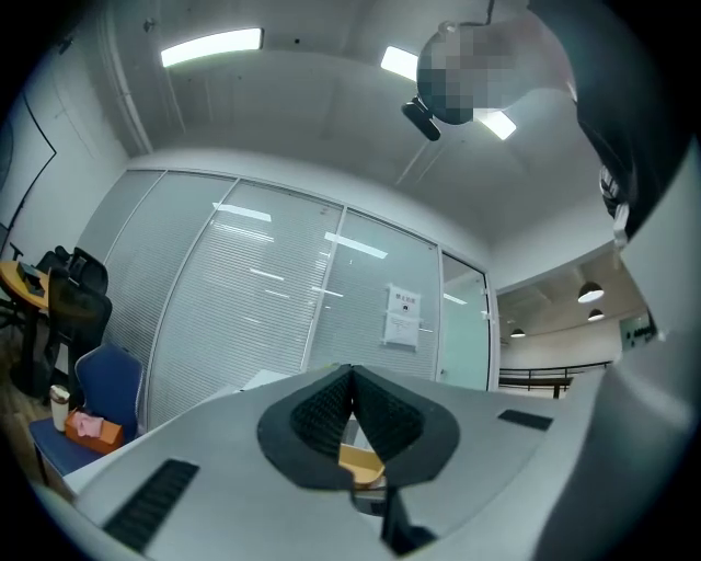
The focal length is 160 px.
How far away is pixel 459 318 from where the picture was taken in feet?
5.692

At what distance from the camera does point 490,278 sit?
6.826 ft

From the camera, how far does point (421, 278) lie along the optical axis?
164.2 centimetres

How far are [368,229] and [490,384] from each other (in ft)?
8.010

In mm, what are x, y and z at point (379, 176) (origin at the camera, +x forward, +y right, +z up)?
(2005, 379, 1412)

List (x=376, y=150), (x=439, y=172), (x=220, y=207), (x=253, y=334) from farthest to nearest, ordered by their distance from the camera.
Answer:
(x=439, y=172), (x=376, y=150), (x=220, y=207), (x=253, y=334)

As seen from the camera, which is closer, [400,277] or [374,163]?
[400,277]

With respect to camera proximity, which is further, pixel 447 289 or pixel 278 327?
pixel 447 289

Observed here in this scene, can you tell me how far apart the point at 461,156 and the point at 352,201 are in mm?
1904

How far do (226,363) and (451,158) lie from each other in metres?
3.530

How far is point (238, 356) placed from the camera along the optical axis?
976 millimetres

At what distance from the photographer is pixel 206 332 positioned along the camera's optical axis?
951 mm

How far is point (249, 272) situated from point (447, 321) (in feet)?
6.530

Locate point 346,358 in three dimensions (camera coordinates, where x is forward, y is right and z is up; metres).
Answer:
(1.189, -0.037, -0.593)

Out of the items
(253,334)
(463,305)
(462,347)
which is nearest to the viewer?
(253,334)

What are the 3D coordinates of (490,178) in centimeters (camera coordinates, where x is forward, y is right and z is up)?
(192.8, 222.2, 165.7)

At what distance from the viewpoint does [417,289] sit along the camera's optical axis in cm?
158.6

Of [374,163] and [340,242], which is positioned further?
[374,163]

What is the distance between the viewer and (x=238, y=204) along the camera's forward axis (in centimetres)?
133.6

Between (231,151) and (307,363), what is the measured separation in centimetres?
262.8

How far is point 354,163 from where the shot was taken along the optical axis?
6.421 feet

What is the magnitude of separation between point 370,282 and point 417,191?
1679 millimetres

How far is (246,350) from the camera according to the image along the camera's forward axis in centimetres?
101.0
